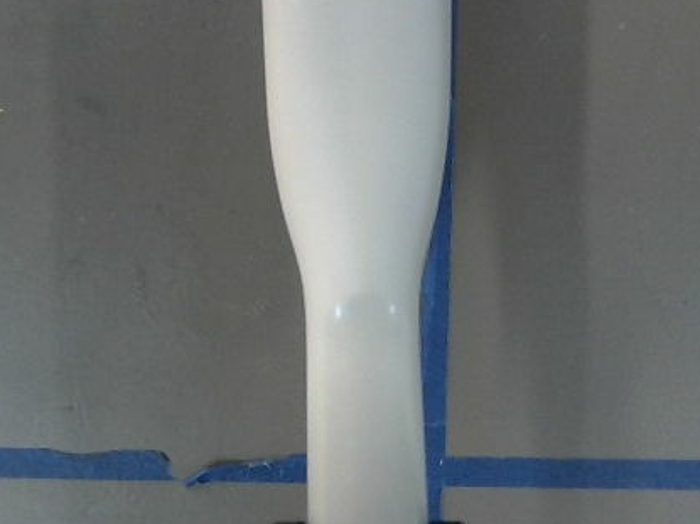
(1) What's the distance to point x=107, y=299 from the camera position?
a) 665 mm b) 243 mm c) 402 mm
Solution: b)
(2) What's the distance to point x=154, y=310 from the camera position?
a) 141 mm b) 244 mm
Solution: b)
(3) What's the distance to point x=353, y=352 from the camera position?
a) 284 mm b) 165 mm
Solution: b)
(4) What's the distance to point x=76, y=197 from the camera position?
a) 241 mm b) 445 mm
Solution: a)
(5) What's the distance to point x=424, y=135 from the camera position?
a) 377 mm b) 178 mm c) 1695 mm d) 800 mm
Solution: b)
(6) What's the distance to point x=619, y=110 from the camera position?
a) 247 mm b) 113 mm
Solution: a)
